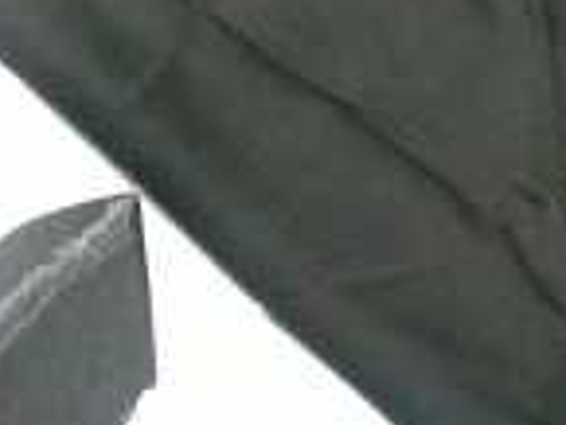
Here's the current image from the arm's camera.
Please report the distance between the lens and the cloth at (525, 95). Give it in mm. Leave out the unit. 143
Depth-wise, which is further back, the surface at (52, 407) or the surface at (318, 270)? surface at (318, 270)
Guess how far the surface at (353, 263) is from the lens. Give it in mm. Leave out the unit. 128
